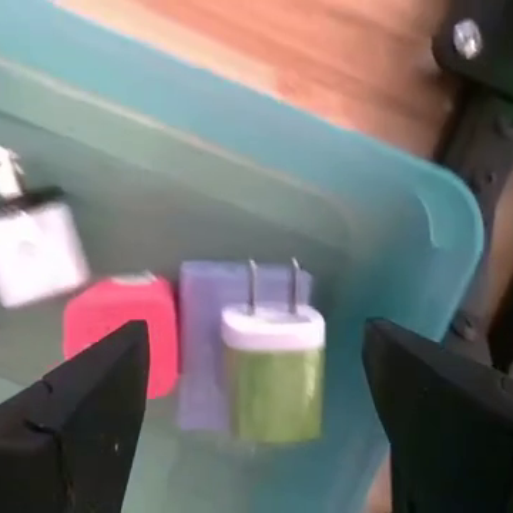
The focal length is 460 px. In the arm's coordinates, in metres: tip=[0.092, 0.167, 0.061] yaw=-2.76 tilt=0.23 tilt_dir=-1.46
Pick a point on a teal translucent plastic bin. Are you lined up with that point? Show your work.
Teal translucent plastic bin: at (207, 175)
Going straight down, the gripper lands at: (251, 303)
Offset right in the picture ≈ -0.012 m
Offset up in the picture ≈ 0.040 m
Picture right, in the arm's axes = (cos(yaw), sin(yaw)) = (cos(-2.76), sin(-2.76)) = (-0.928, -0.372)
Picture up, in the arm's axes = (-sin(yaw), cos(yaw)) = (0.372, -0.928)
Move = offset right × picture right + offset up × picture up = -0.012 × (-0.928, -0.372) + 0.040 × (0.372, -0.928) = (0.026, -0.033) m
Target = tip + move = (0.092, 0.167) + (0.026, -0.033) = (0.118, 0.134) m
Length of the move = √(0.026² + (-0.033)²) = 0.042 m
Lined up (within 0.02 m)? 0.042 ≥ 0.02, so no
